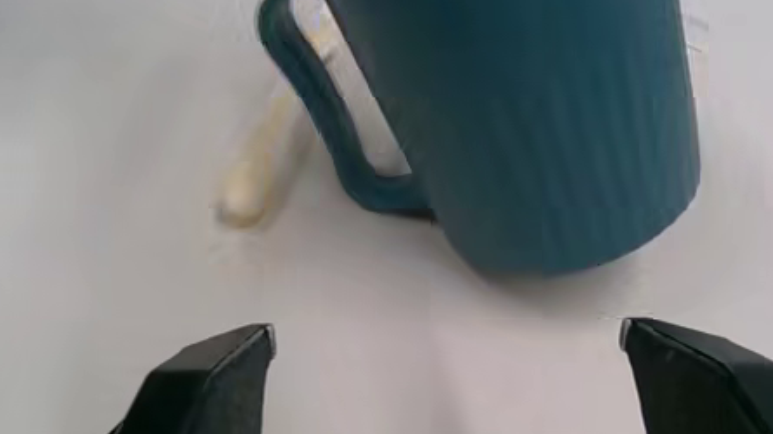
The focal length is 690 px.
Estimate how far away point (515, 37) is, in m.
0.133
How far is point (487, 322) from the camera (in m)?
0.185
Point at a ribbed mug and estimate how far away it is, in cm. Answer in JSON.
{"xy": [516, 66], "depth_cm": 13.7}
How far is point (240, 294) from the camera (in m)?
0.196
